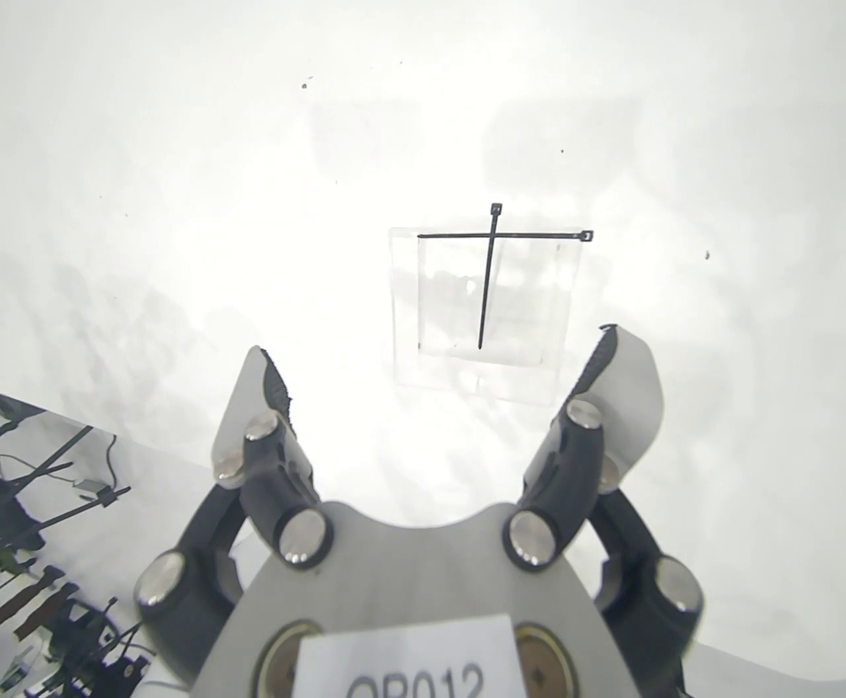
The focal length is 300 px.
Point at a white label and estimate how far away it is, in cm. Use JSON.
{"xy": [468, 658], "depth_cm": 4.4}
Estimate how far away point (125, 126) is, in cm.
21.9
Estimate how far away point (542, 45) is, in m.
0.14
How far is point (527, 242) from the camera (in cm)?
17.6
